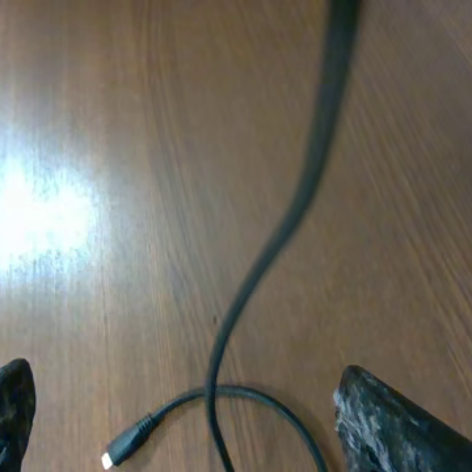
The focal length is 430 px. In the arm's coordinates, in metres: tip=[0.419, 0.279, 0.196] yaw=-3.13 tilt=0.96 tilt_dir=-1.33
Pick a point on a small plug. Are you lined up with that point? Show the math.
Small plug: pixel (127, 443)
Going straight down, the gripper lands at: (289, 439)
Gap right in the image ≈ -0.110 m
Gap up in the image ≈ -0.002 m
Image right, in the arm's axes = (cos(yaw), sin(yaw)) = (cos(-3.13), sin(-3.13)) = (-1.000, -0.012)
Image up, in the arm's axes = (-sin(yaw), cos(yaw)) = (0.012, -1.000)
Move = gap right * image right + gap up * image up = -0.110 * (-1.000, -0.012) + (-0.002) * (0.012, -1.000) = (0.110, 0.003) m
New position = tip + move = (0.419, 0.279) + (0.110, 0.003) = (0.529, 0.282) m
Length of the move = sqrt(0.110^2 + 0.003^2) = 0.110 m
Lined up (within 0.02 m)? 0.110 >= 0.02, so no
